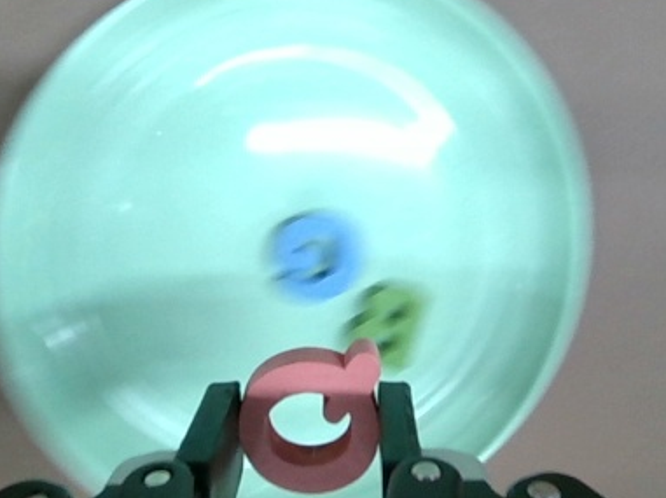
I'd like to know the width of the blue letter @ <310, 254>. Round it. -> Approximately 3 cm.
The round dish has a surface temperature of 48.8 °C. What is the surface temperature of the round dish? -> The round dish has a surface temperature of 48.8 °C.
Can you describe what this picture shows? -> A dark gripper holds a pink letter-like piece above a round, shiny mint-green dish that has a blue piece and a green piece in it.
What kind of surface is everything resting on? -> A plain greyish-brown surface
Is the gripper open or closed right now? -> Closed around an object
